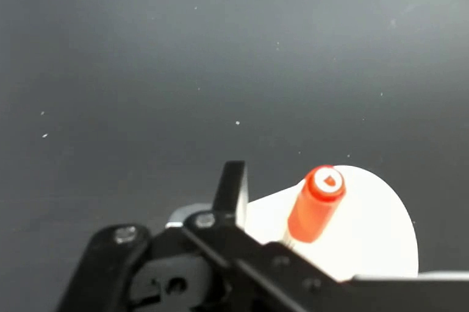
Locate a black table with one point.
198,59
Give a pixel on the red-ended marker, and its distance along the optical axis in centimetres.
313,209, 18.9 centimeters
